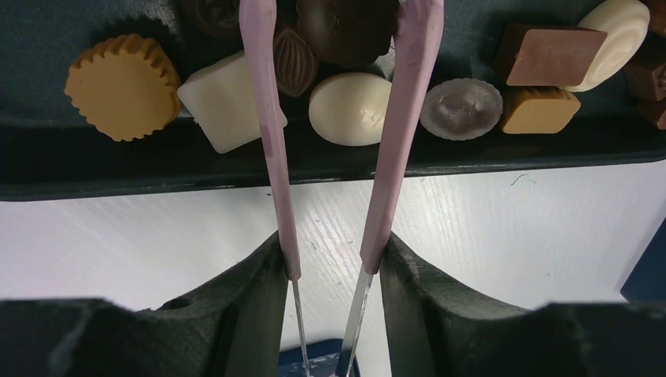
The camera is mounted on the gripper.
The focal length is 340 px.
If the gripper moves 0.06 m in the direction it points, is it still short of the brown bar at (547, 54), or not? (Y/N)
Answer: N.
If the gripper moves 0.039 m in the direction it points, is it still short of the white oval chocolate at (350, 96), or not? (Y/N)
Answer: N.
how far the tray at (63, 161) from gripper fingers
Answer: Roughly 0.101 m.
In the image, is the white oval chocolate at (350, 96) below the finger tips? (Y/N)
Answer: N.
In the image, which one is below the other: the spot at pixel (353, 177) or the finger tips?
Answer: The finger tips.
